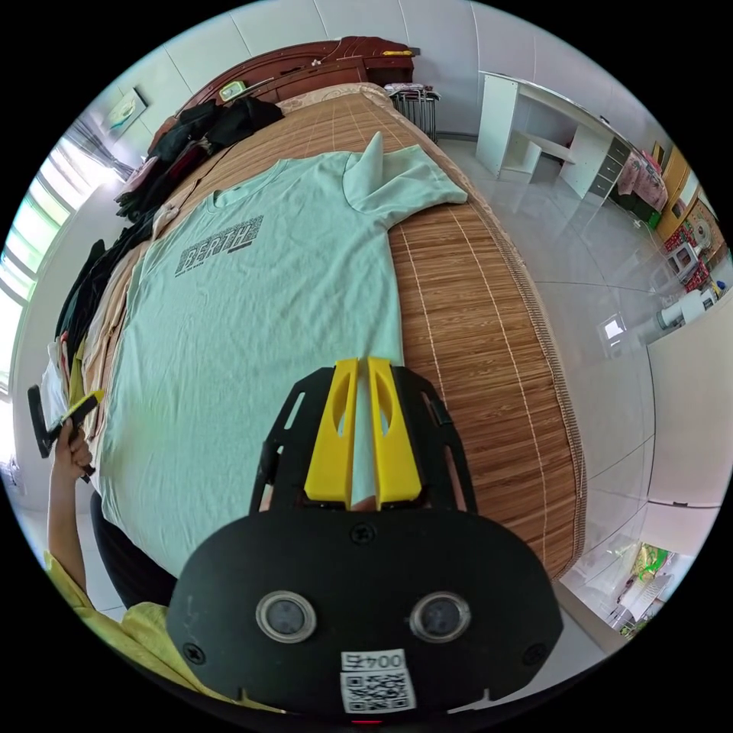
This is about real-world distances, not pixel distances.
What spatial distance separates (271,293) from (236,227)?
0.719 feet

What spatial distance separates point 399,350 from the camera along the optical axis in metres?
0.181

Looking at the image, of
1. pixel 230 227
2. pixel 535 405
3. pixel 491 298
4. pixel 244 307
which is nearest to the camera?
pixel 535 405

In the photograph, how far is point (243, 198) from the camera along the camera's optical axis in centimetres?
32.4

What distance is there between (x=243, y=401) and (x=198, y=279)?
25.3 cm

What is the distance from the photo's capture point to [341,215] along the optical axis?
24.4 cm

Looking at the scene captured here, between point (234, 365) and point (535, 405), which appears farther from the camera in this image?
point (234, 365)

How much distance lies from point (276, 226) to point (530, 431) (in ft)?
1.338

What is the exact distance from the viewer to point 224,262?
0.889ft

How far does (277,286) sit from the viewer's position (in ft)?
0.762

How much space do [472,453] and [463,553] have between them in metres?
0.127

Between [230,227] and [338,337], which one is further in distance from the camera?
[230,227]

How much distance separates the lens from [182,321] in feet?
0.837

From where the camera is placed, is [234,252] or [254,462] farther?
[234,252]

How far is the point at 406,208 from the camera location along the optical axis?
0.218 meters

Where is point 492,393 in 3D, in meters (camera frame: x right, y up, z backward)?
(0.105, -0.018, -0.162)

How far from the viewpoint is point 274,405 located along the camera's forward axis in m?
0.191

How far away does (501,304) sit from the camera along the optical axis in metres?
0.183

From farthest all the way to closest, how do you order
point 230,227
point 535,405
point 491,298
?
point 230,227
point 491,298
point 535,405

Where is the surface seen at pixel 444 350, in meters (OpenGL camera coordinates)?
(0.069, 0.019, -0.181)

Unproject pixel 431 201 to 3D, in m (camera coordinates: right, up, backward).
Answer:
(0.082, 0.216, -0.216)

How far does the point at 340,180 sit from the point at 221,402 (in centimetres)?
37.3

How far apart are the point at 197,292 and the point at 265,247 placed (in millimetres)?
135
